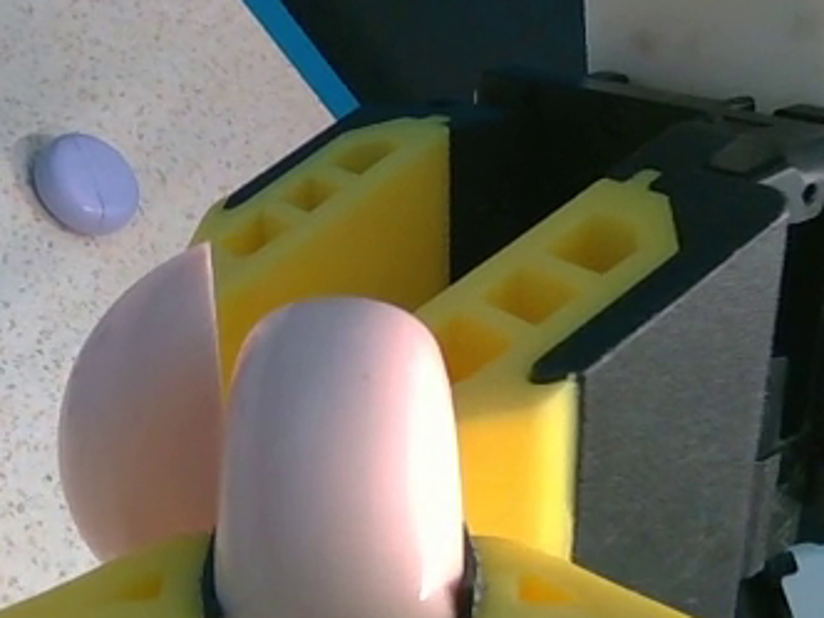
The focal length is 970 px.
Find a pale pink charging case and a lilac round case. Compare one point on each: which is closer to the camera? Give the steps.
Pale pink charging case: at (333, 569), depth: about 7.0 cm
Lilac round case: at (85, 179), depth: about 42.3 cm
Compare the depths: 7.0 < 42.3
Closer: pale pink charging case
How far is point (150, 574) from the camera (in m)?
0.079
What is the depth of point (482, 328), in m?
0.111
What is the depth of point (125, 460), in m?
0.110
